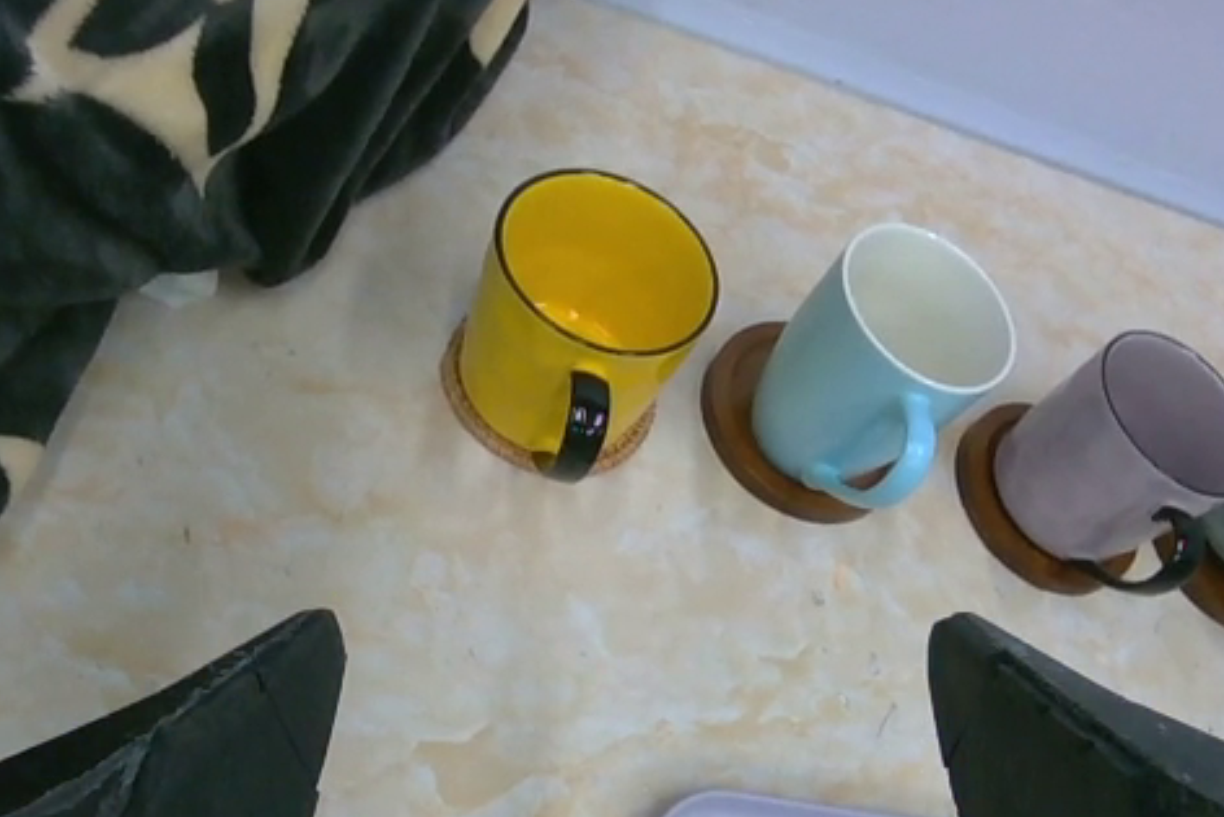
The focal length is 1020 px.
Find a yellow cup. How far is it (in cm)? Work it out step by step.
Pixel: (597, 286)
Edges: (487, 423), (657, 197)
Size in the image = √((657 − 487)² + (423 − 197)²) = 283 px
True size ≈ 11.3 cm
Distance = focal length × true size / size in the image = 1020 × 11.3 / 283 = 40.7 cm
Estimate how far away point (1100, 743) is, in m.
0.095
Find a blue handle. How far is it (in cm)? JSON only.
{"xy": [914, 462], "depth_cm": 37.7}
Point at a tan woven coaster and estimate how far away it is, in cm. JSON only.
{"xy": [499, 444], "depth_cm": 42.6}
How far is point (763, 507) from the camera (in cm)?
47.0
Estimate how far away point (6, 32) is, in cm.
21.8
